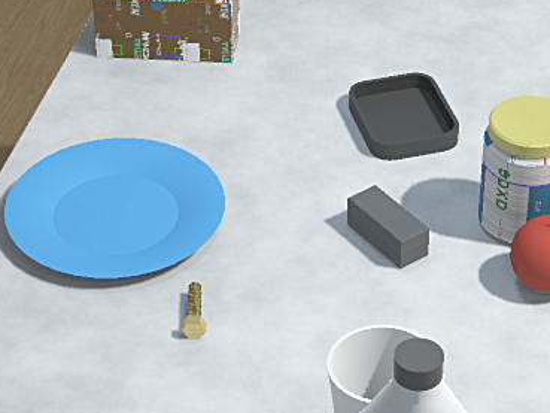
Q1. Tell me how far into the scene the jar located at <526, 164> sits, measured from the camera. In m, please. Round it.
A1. 1.6

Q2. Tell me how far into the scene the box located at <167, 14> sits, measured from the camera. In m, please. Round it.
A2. 1.9

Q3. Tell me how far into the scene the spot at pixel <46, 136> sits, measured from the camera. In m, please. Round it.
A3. 1.8

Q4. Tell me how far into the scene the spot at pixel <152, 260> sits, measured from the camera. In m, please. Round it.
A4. 1.7

